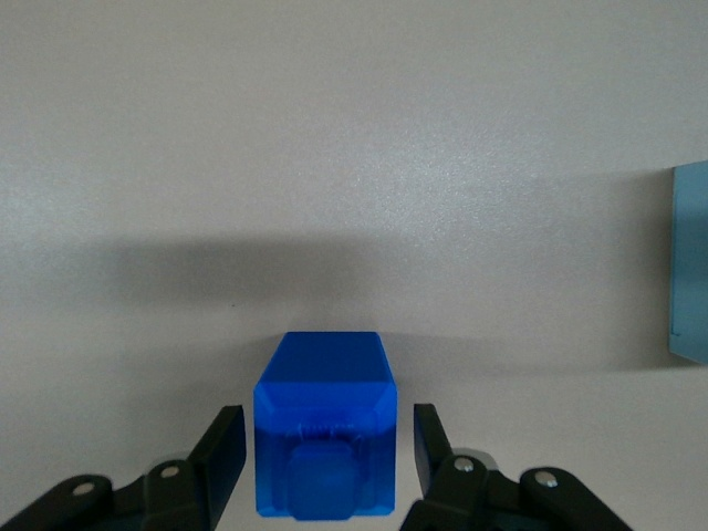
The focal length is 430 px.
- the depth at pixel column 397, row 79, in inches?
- 7.7 in.
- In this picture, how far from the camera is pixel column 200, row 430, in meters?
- 0.205 m.
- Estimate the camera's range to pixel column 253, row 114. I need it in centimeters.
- 19.4 cm.
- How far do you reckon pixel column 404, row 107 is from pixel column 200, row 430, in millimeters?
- 181 mm.
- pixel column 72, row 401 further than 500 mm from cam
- No.
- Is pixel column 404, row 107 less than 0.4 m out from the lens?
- Yes.
